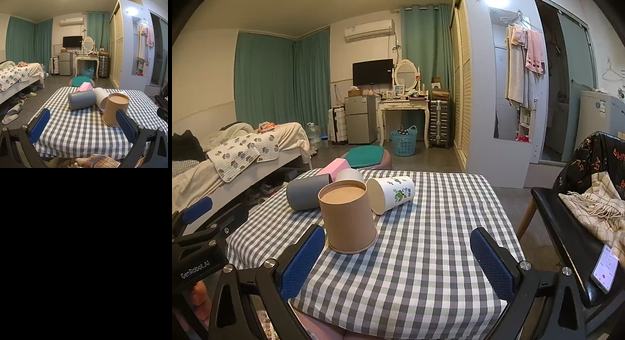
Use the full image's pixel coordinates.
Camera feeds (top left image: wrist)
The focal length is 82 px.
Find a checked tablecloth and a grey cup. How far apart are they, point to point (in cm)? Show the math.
Checked tablecloth: pixel (80, 129), depth ≈ 22.7 cm
Grey cup: pixel (81, 99), depth ≈ 30.7 cm
Gap across the image ≈ 8.2 cm
Depth gap = 30.7 - 22.7 = 8.0 cm
Total distance = √(gap across the image² + depth gap²) = √(8.2² + 8.0²) = 11.5 cm
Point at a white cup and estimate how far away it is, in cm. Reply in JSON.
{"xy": [101, 98], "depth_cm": 30.2}
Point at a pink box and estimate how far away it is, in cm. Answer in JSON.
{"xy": [85, 87], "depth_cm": 41.4}
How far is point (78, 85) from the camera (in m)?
0.71
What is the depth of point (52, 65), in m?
2.76
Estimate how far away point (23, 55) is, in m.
2.43
